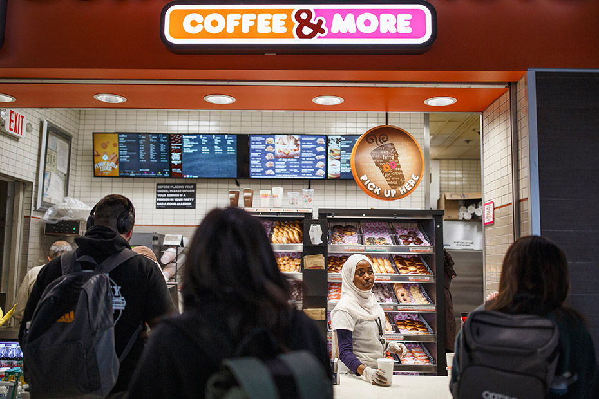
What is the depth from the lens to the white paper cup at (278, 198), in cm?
514.5
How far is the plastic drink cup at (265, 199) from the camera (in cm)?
511.7
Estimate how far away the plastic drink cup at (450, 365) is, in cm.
280.6
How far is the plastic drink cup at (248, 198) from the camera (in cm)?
510.2
